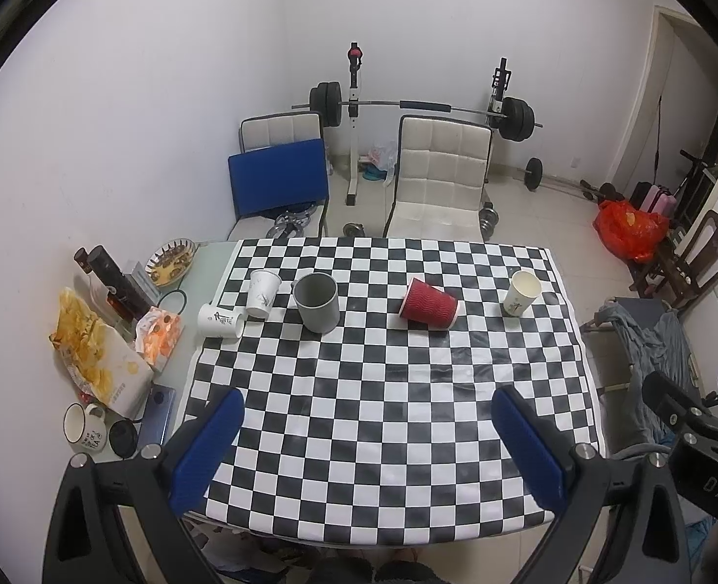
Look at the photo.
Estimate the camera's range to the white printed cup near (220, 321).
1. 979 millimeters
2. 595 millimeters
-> 2
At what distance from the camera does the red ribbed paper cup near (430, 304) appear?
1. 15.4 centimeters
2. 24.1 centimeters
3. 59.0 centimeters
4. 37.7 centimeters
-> 3
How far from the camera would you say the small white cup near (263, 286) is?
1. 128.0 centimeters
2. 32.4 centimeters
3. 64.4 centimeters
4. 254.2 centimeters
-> 3
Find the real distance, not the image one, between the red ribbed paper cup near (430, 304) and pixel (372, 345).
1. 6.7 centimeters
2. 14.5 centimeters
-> 2
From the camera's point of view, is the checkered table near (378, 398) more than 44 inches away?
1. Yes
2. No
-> 2
